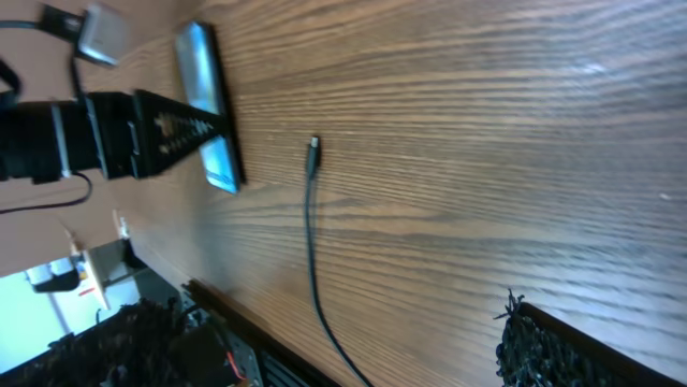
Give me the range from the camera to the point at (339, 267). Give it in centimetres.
28.5 centimetres.
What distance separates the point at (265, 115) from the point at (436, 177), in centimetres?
16.2 centimetres.
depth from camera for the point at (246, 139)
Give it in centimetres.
32.8 centimetres.
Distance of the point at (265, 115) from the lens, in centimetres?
29.3 centimetres.
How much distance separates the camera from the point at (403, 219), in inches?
8.7 inches.
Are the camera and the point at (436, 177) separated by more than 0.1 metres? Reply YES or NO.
YES.
